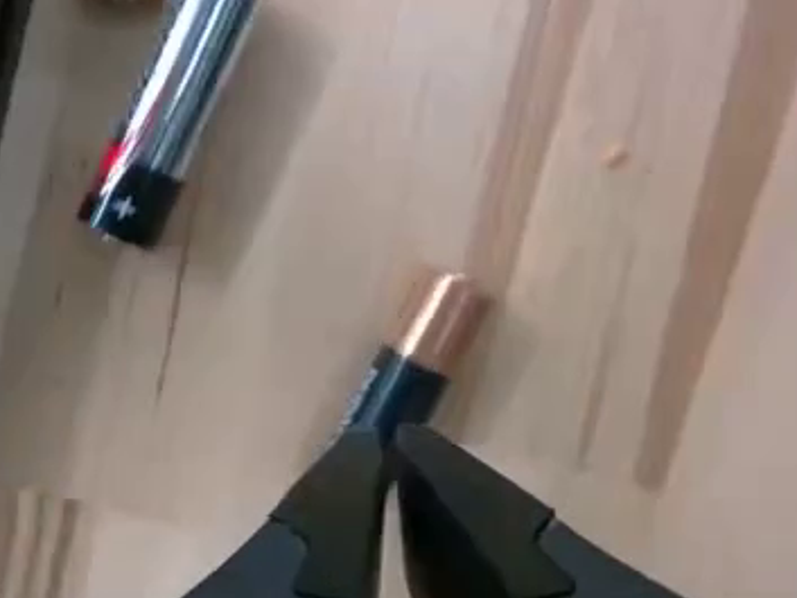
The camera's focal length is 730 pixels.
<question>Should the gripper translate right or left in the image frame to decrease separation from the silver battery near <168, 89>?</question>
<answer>left</answer>
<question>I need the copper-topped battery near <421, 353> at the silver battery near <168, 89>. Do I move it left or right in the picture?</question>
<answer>left</answer>
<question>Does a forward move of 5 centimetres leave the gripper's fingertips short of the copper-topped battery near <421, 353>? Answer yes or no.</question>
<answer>no</answer>
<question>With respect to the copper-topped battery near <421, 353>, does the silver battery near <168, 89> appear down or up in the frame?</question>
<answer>up</answer>
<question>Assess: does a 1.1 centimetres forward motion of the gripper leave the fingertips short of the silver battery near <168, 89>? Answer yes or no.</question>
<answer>yes</answer>
